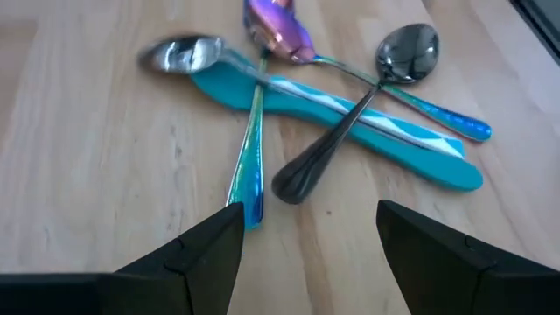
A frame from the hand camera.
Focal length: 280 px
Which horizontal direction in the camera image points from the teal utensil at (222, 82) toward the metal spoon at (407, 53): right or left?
right
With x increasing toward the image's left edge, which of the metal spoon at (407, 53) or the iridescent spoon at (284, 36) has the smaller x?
the metal spoon
